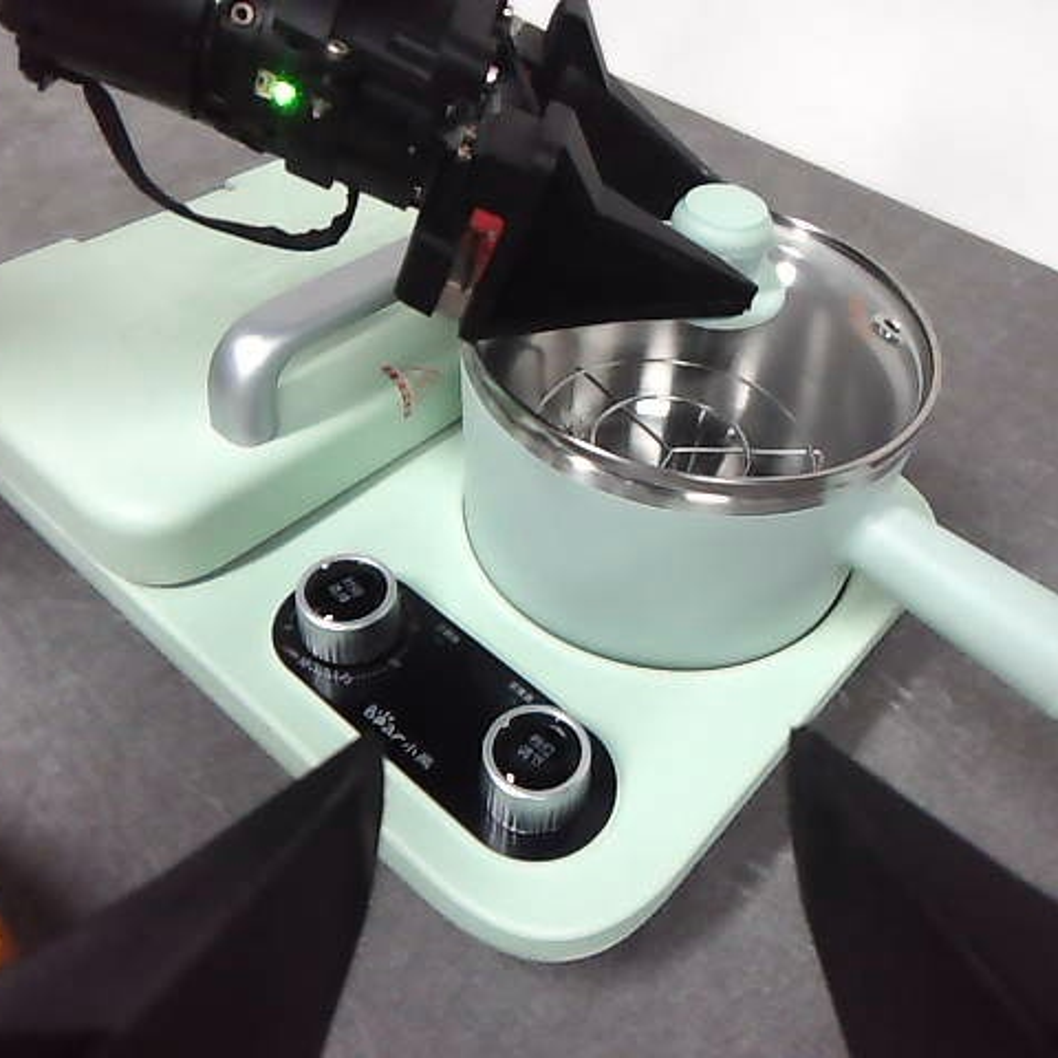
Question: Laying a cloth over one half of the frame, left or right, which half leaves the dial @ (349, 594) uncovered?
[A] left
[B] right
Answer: [B]

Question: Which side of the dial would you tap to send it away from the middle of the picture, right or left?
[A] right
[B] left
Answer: [A]

